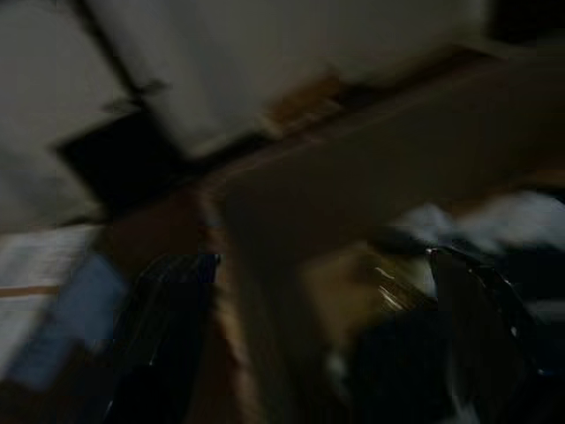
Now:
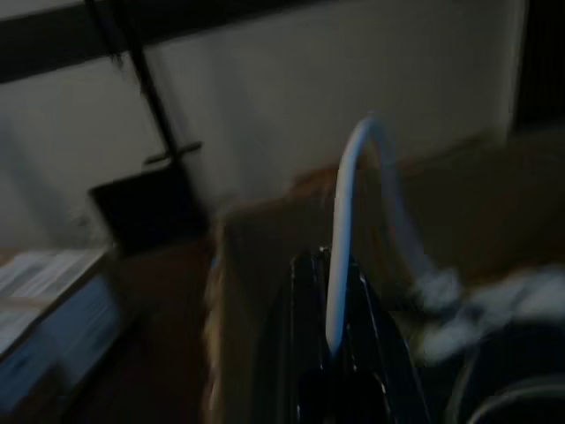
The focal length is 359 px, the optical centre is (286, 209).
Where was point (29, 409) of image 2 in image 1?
[65, 383]
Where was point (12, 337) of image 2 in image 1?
[28, 327]
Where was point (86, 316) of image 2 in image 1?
[94, 291]
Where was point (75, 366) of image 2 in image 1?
[95, 337]
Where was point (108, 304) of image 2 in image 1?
[111, 274]
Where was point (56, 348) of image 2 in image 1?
[73, 326]
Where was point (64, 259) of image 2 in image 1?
[54, 238]
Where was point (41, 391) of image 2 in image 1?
[70, 367]
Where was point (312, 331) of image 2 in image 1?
on the gripper
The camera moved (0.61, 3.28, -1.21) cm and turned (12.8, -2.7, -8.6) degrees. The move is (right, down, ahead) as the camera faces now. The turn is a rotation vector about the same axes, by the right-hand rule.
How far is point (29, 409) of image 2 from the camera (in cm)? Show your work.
Same point in image 1: (65, 383)
Lens distortion: small
Without the rotation = (65, 383) rotated by (-12.8, 2.7, 8.6) degrees = (28, 448)
Parallax in y = 448 − 409 = 39 px
Pixels from centre = 448 − 209 = 239 px
Depth = (focal length × move down − pixels from centre × move ahead) / parallax = (359 × 3.28 − 239 × (-1.21)) / 39 = (1177.52 − (-289.19)) / 39 = 1466.71 / 39 = 37.6 cm
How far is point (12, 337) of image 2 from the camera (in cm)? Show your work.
Same point in image 1: (28, 327)
Lens distortion: small
Without the rotation = (28, 327) rotated by (-12.8, 2.7, 8.6) degrees = (9, 375)
Parallax in y = 375 − 337 = 38 px
Pixels from centre = 375 − 209 = 166 px
Depth = (focal length × move down − pixels from centre × move ahead) / parallax = (359 × 3.28 − 166 × (-1.21)) / 38 = (1177.52 − (-200.86)) / 38 = 1378.38 / 38 = 36.3 cm
